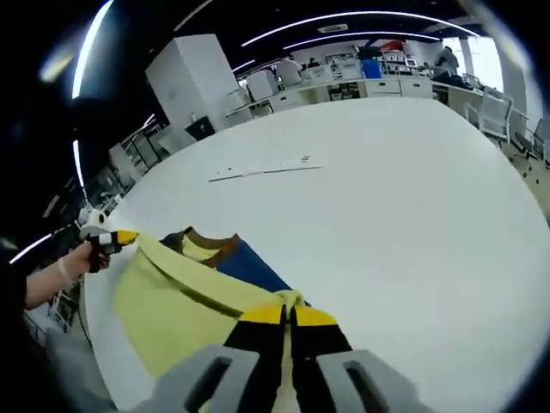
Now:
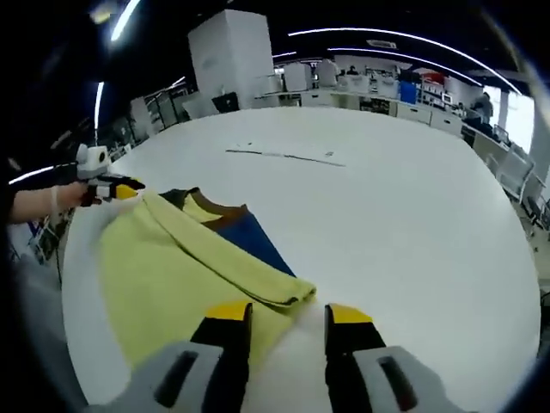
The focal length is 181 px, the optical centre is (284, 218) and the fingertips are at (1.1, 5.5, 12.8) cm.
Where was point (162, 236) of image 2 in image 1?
[167, 282]
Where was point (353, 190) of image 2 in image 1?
[338, 187]
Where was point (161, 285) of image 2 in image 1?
[181, 327]
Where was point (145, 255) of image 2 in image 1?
[158, 303]
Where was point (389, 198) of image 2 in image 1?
[376, 184]
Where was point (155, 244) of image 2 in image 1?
[163, 292]
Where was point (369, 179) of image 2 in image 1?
[353, 171]
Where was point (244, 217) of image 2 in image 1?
[238, 246]
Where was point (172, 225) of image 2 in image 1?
[174, 270]
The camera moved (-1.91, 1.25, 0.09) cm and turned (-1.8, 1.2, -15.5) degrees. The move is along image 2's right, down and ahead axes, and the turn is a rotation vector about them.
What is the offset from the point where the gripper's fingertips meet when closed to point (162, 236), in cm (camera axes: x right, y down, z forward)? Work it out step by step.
Match in image 1: (167, 282)
Lens distortion: too large to triangulate
Depth ~ 20.5 cm
Right of the camera ~ -16.5 cm
Down from the camera ~ 2.3 cm
Offset = (right, down, depth) - fingertips = (-16.5, 2.3, 20.5) - (1.1, 5.5, 12.8) = (-17.6, -3.2, 7.7) cm
Would closing now pinch that exact spot? no
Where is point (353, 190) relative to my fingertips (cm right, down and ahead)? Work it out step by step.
Match in image 1: (338, 187)
Lens distortion: too large to triangulate
Depth ~ 23.2 cm
Right of the camera ~ 9.4 cm
Down from the camera ~ -3.9 cm
Offset = (right, down, depth) - fingertips = (9.4, -3.9, 23.2) - (1.1, 5.5, 12.8) = (8.3, -9.4, 10.4) cm
Would closing now pinch that exact spot? no
